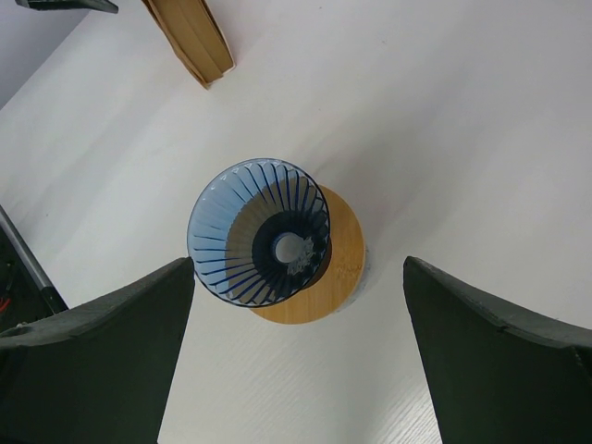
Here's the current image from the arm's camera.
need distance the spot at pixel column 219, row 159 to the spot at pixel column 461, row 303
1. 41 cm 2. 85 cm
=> 1. 41 cm
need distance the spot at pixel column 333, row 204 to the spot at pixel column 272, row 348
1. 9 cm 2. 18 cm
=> 2. 18 cm
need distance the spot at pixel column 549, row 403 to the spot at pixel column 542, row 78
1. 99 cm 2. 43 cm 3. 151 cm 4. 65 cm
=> 2. 43 cm
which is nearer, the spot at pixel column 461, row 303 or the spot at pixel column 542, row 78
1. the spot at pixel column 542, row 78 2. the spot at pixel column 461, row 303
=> 2. the spot at pixel column 461, row 303
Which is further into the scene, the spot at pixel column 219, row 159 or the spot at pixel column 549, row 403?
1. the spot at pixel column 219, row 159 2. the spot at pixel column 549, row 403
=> 1. the spot at pixel column 219, row 159
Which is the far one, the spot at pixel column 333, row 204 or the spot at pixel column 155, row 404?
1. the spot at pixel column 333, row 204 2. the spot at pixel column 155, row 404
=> 1. the spot at pixel column 333, row 204
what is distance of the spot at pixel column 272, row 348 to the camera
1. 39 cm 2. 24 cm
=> 1. 39 cm
